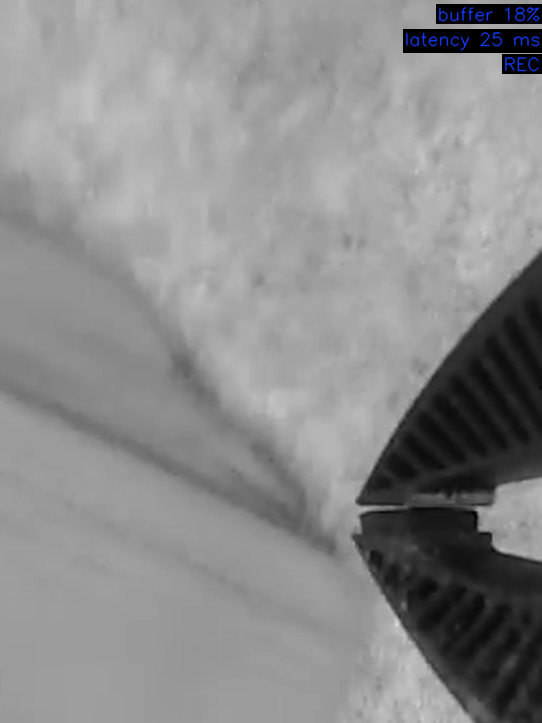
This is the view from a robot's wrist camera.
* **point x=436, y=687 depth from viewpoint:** 7.0 in.
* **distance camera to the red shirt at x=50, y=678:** 5.7 in.
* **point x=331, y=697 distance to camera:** 6.5 in.
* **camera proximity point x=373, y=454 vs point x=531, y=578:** Point x=531, y=578.
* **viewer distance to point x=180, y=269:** 6.4 in.
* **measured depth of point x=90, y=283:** 6.1 in.
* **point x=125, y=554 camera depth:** 6.0 in.
